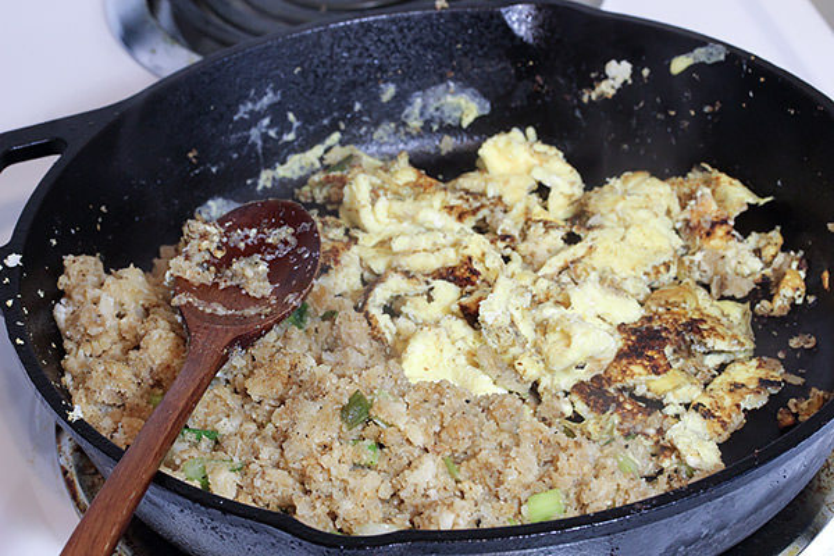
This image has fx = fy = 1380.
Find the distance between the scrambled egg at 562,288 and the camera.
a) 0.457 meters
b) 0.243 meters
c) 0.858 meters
a
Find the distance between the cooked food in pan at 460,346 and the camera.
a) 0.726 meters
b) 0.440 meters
b
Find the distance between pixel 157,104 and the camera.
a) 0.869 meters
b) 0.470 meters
b
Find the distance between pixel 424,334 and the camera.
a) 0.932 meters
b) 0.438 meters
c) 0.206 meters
b
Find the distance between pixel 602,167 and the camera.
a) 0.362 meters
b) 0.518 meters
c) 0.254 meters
b
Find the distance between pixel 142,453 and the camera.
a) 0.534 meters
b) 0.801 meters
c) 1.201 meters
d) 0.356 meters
d
